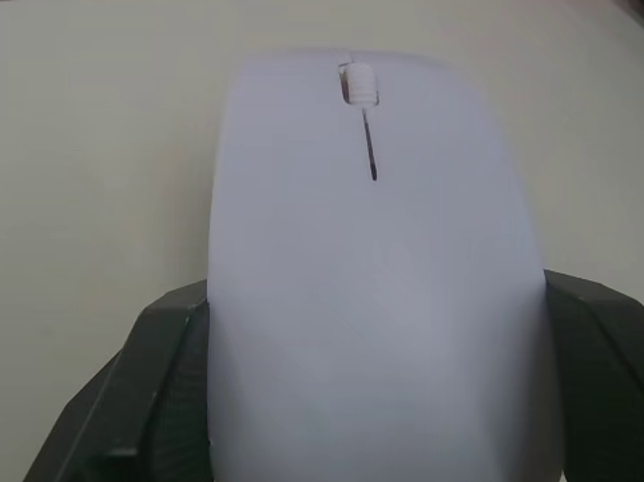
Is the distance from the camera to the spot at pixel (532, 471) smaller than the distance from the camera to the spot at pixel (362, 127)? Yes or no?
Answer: yes
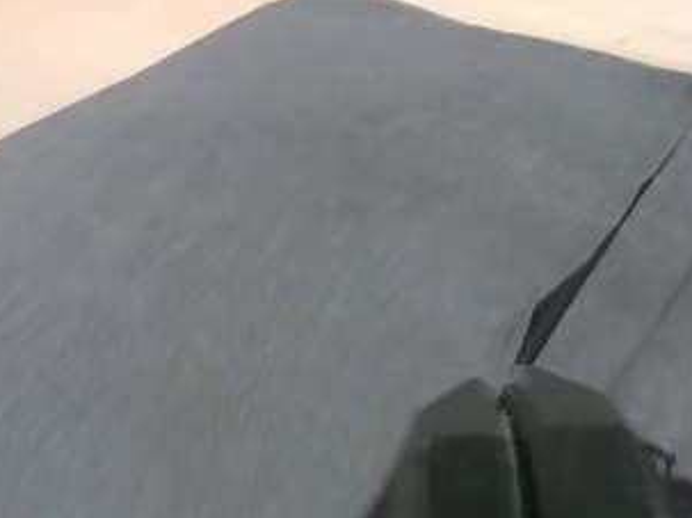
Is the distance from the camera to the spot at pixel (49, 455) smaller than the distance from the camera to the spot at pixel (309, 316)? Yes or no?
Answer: yes
